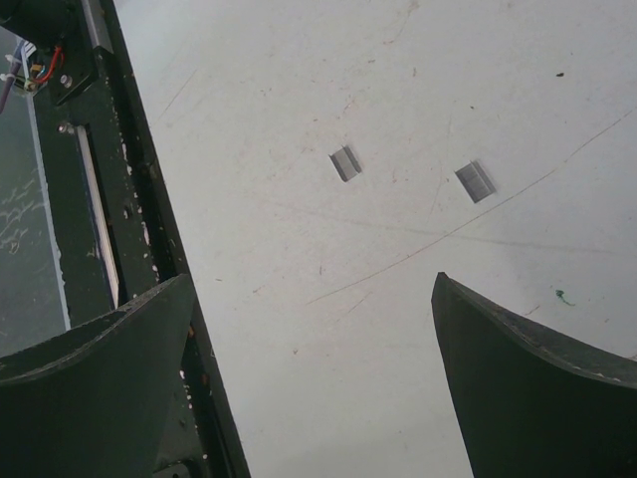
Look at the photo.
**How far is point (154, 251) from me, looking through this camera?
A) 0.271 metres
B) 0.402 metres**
B) 0.402 metres

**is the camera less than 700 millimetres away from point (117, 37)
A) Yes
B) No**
A) Yes

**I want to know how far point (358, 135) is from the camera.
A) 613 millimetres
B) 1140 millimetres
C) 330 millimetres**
C) 330 millimetres

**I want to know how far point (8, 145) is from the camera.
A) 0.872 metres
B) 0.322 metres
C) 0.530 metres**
C) 0.530 metres

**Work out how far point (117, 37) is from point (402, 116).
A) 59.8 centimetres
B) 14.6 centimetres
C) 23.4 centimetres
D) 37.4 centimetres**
D) 37.4 centimetres

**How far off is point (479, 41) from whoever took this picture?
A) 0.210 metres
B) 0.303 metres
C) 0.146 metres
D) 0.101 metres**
B) 0.303 metres

